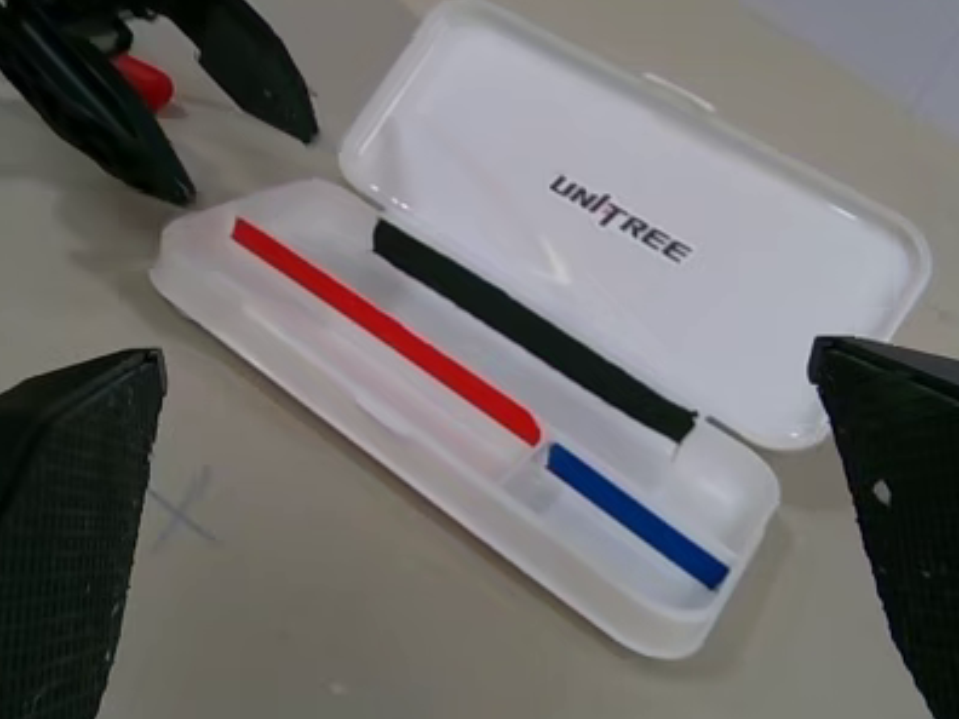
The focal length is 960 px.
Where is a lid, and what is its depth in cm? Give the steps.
Position in the image: (684, 248)
Opposite edges: (569, 332), (692, 107)
Apparent span = sqrt((692 - 569)^2 + (332 - 107)^2) = 256 px
Physical span ≈ 8.4 cm
Depth = focal length * physical span / apparent span = 960 * 8.4 / 256 = 31.5 cm
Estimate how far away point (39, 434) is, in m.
0.073
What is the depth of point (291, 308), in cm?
30.3
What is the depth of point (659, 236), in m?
0.311
